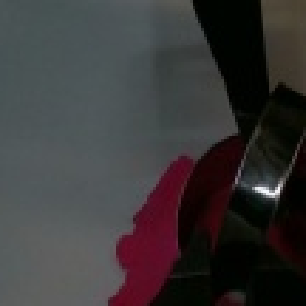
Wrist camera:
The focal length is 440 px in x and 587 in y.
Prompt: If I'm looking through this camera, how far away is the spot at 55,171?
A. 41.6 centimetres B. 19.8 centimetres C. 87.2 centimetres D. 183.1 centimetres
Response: B

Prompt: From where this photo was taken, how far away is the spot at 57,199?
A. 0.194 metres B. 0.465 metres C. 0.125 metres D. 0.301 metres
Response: A

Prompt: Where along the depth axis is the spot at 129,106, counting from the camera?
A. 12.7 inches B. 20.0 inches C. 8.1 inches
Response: C

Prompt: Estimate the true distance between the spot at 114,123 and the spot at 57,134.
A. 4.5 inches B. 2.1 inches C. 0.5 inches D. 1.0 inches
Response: D

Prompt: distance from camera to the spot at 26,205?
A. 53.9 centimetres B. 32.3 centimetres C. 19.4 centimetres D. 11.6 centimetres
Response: C

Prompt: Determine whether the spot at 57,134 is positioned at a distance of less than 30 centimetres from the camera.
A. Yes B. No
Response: A

